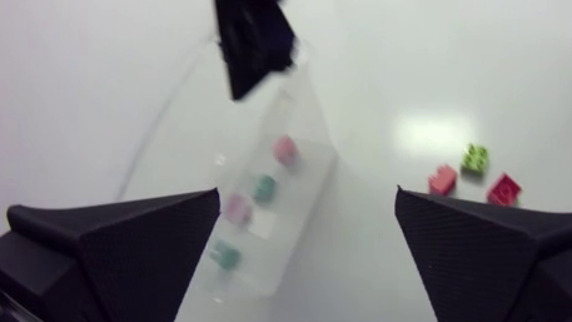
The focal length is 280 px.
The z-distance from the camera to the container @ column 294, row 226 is 0.375 metres.
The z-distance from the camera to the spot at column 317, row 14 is 0.591 metres.
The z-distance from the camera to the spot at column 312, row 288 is 0.326 metres.
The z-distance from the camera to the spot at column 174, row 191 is 0.519 metres.
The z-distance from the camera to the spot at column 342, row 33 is 0.519 metres.
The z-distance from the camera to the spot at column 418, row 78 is 0.390 metres.
